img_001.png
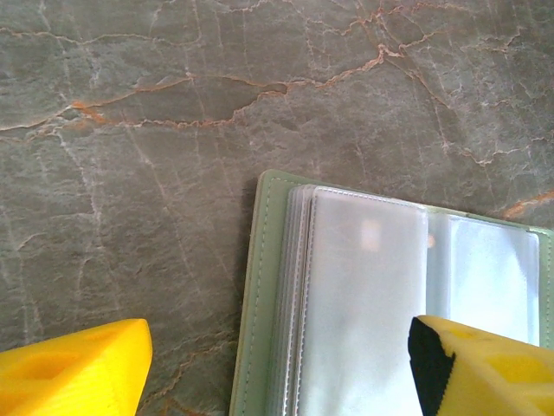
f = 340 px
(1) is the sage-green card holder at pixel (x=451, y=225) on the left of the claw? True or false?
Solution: False.
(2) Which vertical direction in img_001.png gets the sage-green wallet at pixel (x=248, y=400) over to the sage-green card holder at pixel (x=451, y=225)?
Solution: Up.
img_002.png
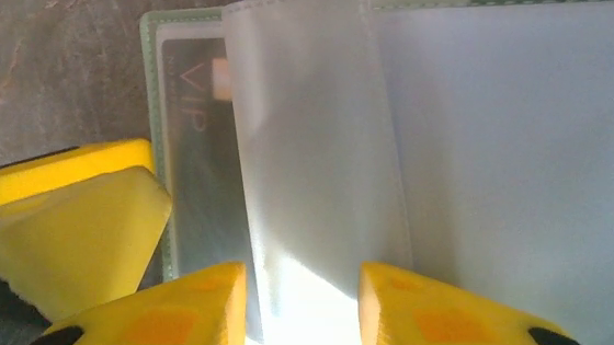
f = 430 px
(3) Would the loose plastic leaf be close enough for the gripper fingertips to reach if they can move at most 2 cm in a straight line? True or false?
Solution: False.
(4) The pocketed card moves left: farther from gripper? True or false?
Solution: True.
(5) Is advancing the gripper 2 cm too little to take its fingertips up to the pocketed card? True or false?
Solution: True.
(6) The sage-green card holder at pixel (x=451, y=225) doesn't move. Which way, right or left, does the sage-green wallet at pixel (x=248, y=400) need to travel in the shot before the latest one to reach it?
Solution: Right.
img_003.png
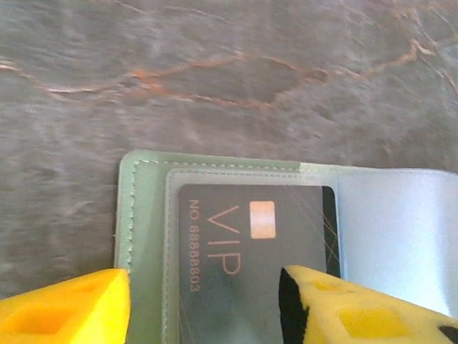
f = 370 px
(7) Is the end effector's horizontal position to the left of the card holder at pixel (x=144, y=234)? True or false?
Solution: False.
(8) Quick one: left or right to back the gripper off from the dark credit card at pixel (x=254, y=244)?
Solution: Left.
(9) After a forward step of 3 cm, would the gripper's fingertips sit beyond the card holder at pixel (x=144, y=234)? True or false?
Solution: True.
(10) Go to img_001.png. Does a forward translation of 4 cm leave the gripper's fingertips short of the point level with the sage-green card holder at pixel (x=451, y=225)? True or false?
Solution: True.
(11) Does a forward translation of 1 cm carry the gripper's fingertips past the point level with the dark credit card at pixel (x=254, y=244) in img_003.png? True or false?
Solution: False.
